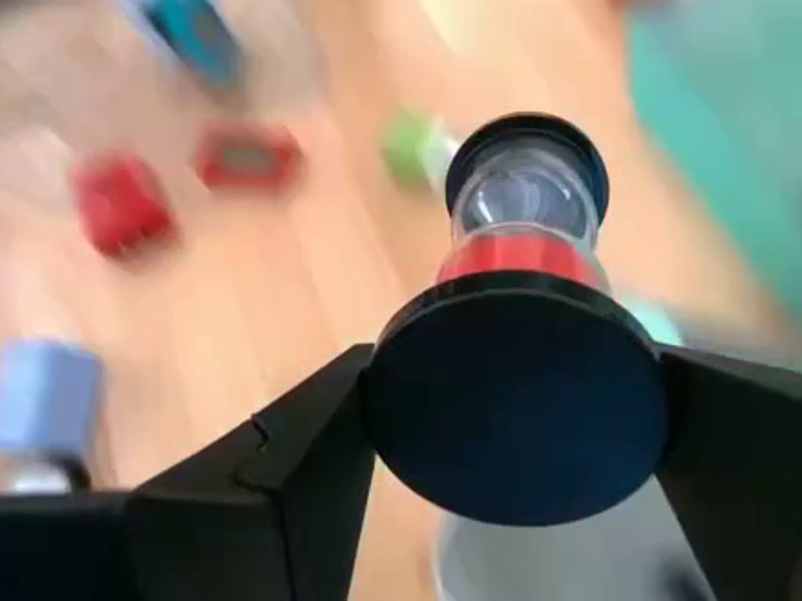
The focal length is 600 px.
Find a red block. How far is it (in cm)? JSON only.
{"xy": [123, 210], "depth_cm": 36.7}
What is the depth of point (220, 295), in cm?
36.7
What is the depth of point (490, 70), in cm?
40.9
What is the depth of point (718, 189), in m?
0.321
